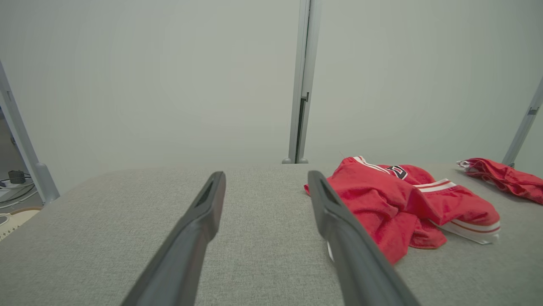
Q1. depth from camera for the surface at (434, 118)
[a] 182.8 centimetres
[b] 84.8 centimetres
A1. b

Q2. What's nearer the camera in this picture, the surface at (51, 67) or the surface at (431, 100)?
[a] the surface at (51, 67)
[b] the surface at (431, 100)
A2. a

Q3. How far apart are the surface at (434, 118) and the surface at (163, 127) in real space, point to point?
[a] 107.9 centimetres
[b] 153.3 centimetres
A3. a

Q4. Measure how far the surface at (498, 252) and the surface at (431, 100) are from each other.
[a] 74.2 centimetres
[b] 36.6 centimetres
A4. a

